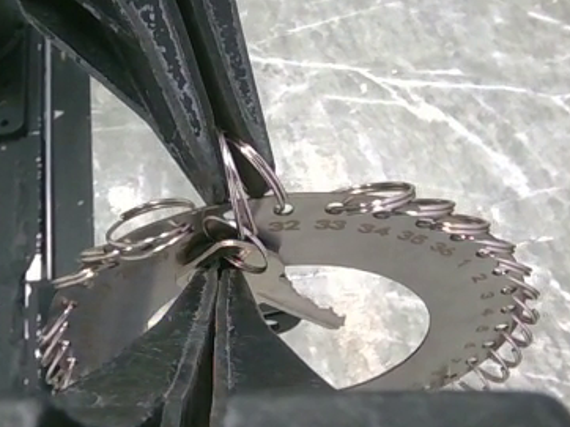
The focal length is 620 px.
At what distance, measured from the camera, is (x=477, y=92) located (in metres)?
0.486

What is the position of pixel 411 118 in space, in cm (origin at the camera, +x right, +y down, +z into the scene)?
(9.6, -7.2, 47.7)

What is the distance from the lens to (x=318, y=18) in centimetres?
52.1

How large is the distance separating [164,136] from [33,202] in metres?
0.351

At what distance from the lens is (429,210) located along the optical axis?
14.6cm

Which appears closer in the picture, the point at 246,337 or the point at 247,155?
the point at 246,337

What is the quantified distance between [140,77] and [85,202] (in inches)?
13.15

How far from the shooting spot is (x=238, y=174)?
134 millimetres

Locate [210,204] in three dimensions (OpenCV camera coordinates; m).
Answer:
(-0.017, -0.002, 0.136)

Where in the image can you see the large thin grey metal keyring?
[441, 259]

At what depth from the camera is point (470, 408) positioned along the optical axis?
0.113 ft

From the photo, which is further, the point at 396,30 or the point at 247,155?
the point at 396,30

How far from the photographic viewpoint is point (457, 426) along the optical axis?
0.034 meters

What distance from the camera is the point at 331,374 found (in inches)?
15.66

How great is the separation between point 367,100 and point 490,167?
104 mm

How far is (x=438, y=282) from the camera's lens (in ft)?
0.528

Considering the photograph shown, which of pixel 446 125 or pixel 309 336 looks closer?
pixel 309 336

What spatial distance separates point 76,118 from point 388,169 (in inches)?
9.74
